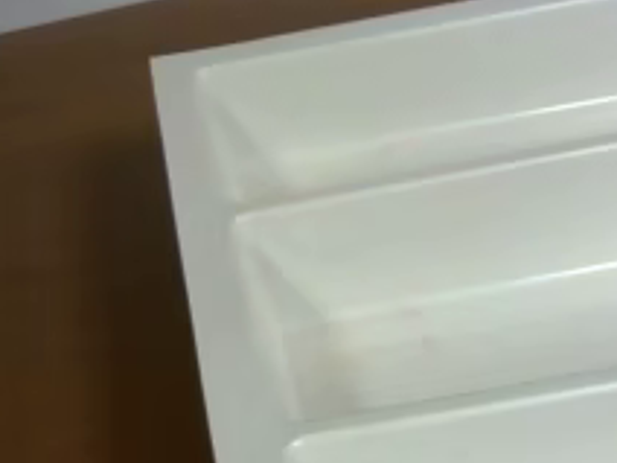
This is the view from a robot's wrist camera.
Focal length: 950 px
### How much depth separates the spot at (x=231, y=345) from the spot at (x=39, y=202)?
15.9 centimetres

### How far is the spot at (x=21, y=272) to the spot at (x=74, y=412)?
9.0 centimetres

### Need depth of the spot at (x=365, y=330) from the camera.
34.2 centimetres

